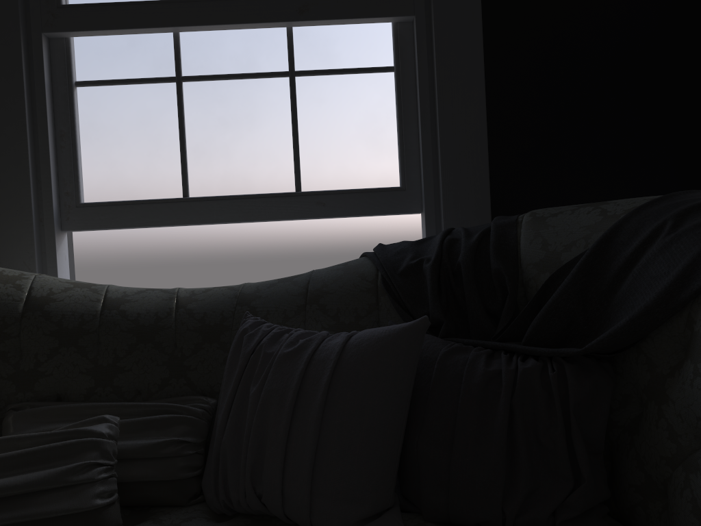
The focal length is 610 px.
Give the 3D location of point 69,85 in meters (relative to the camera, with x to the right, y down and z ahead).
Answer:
(-1.05, -0.71, 2.27)

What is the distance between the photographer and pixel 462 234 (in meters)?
1.70

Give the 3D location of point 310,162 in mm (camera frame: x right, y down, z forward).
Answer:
(-153, -429, 2317)

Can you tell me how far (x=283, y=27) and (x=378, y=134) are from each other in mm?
539

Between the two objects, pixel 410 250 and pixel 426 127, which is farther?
pixel 426 127

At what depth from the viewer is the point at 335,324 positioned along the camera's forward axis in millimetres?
1660

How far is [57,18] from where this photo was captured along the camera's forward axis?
2.21 meters

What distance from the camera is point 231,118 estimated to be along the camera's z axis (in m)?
2.31

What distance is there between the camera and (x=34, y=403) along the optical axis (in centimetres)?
159

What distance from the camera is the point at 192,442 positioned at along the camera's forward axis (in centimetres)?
150

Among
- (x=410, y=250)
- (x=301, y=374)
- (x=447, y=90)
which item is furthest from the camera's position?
(x=447, y=90)

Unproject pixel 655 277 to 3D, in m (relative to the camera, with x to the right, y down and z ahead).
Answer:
(0.62, 0.00, 1.23)

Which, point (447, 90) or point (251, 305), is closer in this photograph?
point (251, 305)

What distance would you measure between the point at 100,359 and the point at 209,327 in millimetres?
303

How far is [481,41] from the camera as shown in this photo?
7.25 feet

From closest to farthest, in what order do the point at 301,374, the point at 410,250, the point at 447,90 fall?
the point at 301,374 < the point at 410,250 < the point at 447,90

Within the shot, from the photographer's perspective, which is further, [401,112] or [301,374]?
[401,112]

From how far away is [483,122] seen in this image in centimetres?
222

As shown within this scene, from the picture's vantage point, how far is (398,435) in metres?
1.31

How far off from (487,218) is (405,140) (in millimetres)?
427

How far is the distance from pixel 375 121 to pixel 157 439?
4.64ft

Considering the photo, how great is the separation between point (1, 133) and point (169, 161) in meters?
0.59

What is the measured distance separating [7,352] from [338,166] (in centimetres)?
128
